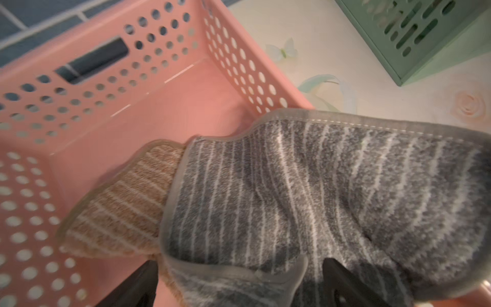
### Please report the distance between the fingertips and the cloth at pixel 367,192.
0.083 m in a straight line.

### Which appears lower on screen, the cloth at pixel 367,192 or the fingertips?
In the shot, the fingertips appear lower than the cloth at pixel 367,192.

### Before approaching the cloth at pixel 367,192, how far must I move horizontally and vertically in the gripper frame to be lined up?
It's 0.076 m right and 0.025 m up in the gripper's frame.

